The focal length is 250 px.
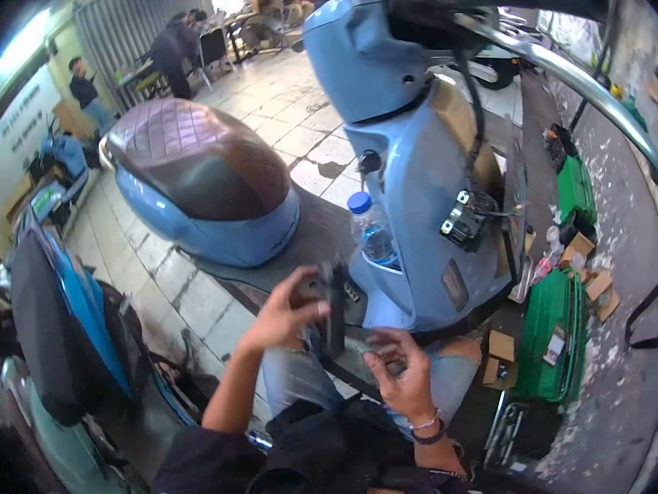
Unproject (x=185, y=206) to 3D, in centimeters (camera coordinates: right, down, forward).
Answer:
(-38.7, -10.7, 59.8)

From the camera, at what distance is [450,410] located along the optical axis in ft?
1.39

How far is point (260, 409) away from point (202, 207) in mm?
819

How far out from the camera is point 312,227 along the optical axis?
896mm

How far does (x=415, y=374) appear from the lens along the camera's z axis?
29.3cm

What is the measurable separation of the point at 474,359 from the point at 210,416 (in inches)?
21.08

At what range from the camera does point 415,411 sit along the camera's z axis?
0.29 meters

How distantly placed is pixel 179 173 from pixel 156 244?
3.950ft

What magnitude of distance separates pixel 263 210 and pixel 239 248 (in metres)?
0.15

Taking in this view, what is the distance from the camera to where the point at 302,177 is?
1528 mm

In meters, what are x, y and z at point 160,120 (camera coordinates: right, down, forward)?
(-0.538, -0.392, 0.593)

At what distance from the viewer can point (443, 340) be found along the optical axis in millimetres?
560

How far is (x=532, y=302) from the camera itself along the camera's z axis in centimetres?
85.2

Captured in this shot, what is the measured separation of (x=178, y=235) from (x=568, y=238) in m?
1.85

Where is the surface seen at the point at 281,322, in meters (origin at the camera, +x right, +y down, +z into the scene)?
(-0.067, 0.105, 0.339)

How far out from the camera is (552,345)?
63.8cm

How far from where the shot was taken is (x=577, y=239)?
90.6 cm
